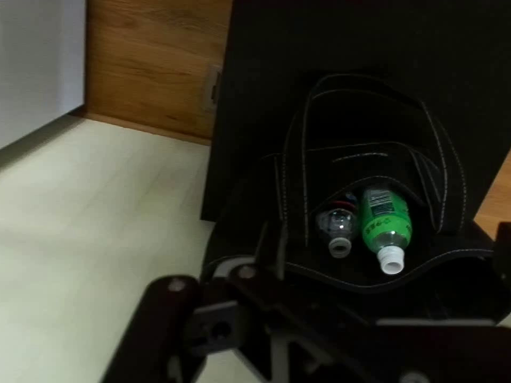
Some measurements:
1. How wide is the green bottle at (387, 223) from the gripper's point of view? Round it. Use a full sentence.
The width of the green bottle at (387, 223) is 6 cm.
2. I want to know how far the green bottle at (387, 223) is from the camera. Round it. Use a full sentence.
From where the picture was taken, the green bottle at (387, 223) is about 49 cm away.
